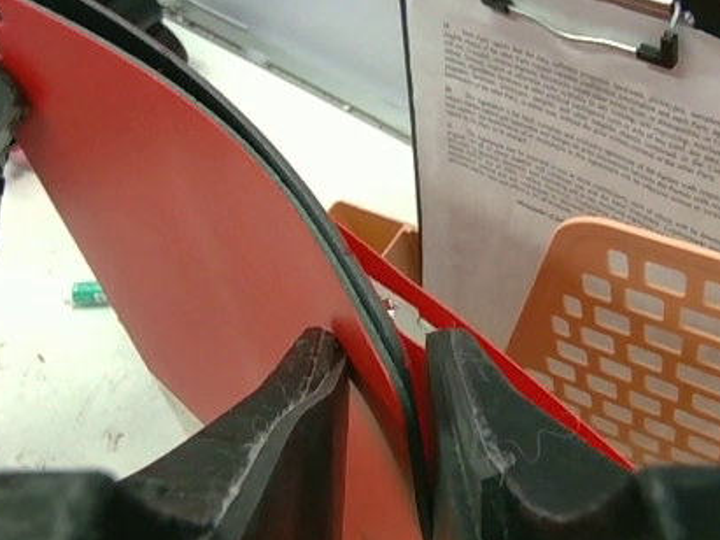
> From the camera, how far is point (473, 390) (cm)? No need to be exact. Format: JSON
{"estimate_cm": 10}
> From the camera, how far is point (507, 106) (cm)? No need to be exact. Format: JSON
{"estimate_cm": 36}
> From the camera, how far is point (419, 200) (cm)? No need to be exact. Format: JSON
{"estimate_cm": 45}
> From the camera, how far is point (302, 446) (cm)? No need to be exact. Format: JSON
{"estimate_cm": 9}
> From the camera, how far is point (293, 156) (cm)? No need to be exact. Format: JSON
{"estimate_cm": 73}
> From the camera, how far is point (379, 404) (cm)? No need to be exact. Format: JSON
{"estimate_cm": 13}
